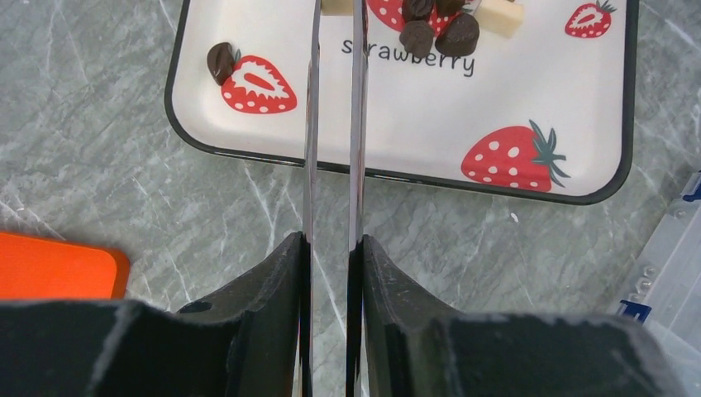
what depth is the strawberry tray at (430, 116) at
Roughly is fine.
Roughly 11 inches
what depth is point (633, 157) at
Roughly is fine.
Roughly 11 inches
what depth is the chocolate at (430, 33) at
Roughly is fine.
Roughly 11 inches
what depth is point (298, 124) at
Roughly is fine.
Roughly 11 inches
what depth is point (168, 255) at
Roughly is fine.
Roughly 10 inches
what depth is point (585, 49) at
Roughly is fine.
Roughly 12 inches
